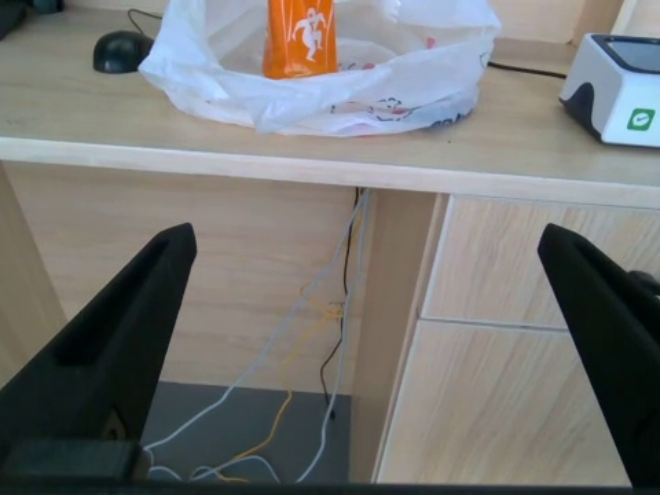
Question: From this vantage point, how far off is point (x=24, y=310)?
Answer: 94.7 cm.

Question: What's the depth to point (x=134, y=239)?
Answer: 94.6 cm.

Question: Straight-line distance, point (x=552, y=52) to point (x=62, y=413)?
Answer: 67.5 cm.

